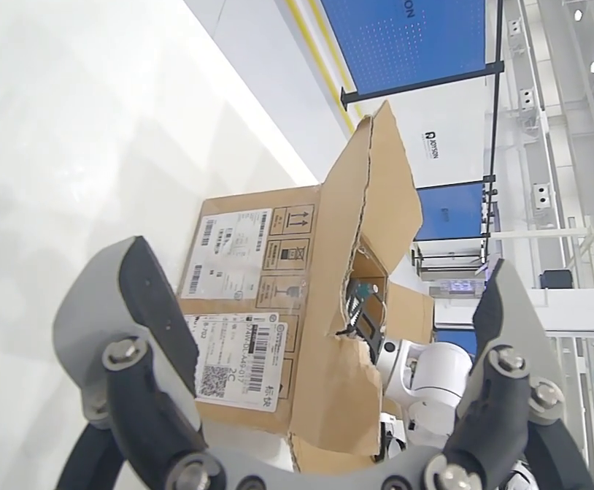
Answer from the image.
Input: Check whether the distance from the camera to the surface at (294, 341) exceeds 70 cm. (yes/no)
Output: No.
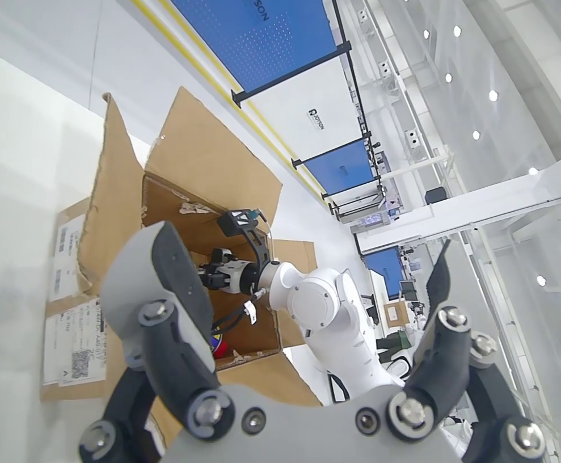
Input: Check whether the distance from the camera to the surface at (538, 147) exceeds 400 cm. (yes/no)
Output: Yes.
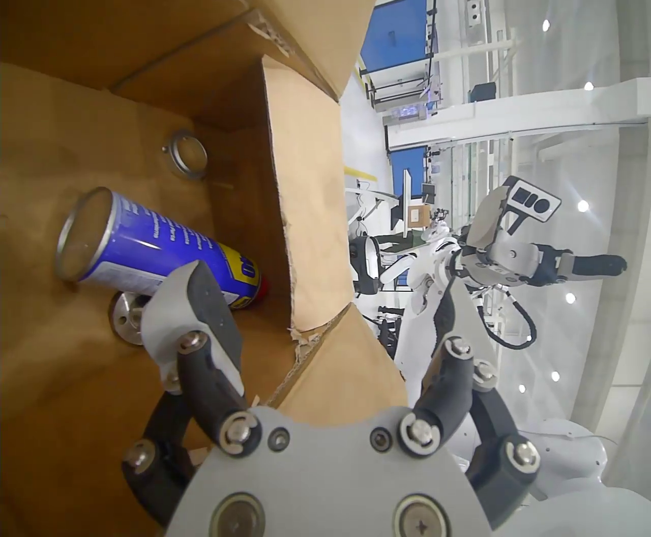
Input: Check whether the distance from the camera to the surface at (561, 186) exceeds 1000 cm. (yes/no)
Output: No.
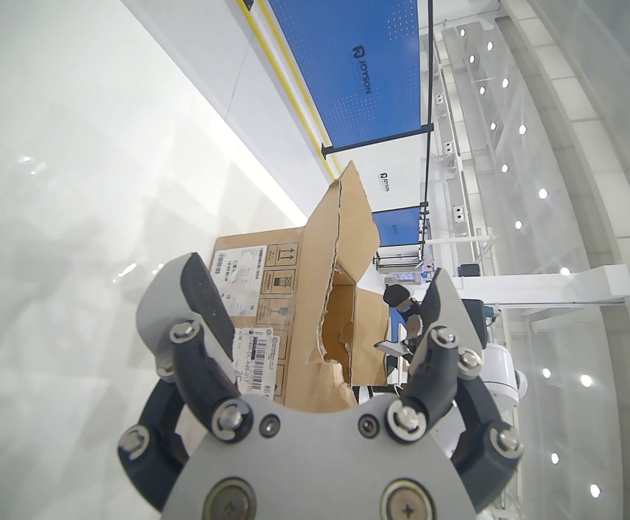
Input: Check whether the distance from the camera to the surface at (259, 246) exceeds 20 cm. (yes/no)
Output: Yes.
